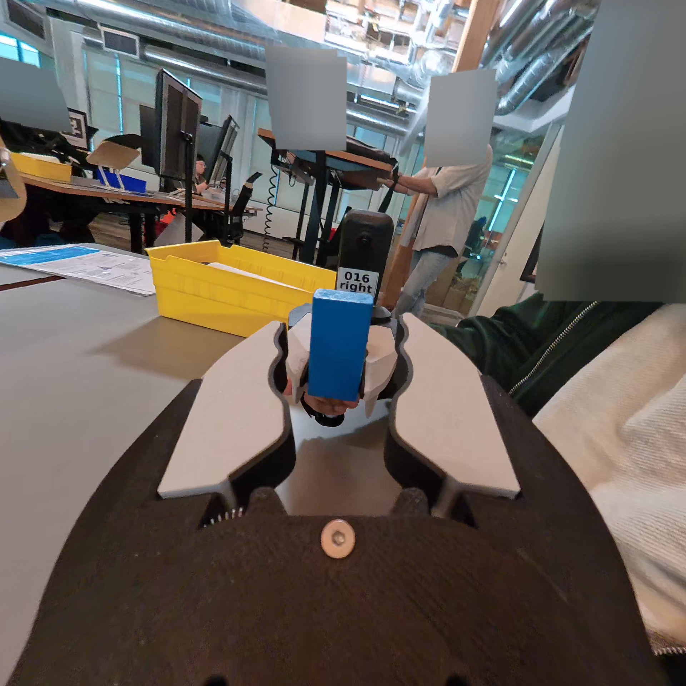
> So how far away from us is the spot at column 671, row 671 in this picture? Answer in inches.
5.9 in
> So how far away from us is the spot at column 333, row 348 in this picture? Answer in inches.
6.0 in
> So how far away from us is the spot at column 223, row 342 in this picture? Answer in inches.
16.9 in
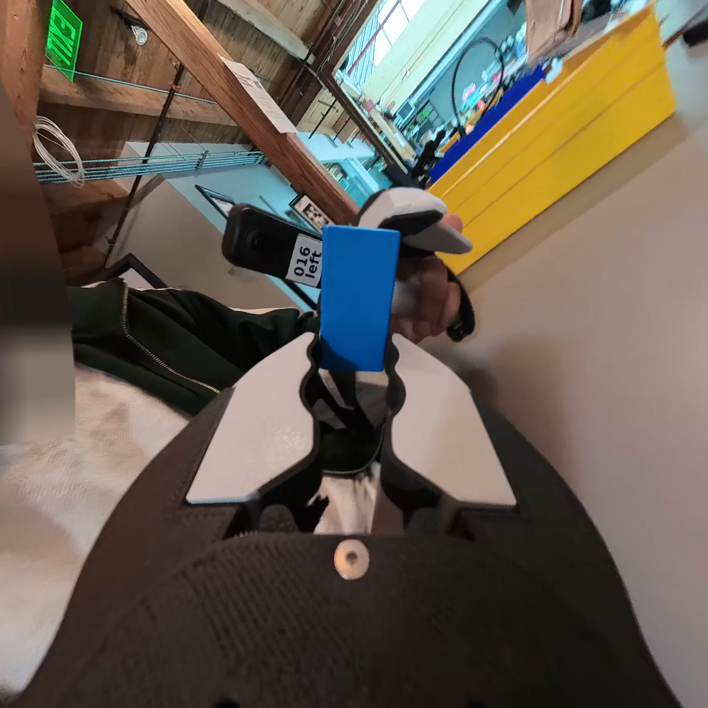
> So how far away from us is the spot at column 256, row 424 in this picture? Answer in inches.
3.2 in
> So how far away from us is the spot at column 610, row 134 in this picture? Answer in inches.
12.7 in
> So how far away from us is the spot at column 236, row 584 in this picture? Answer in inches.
1.9 in
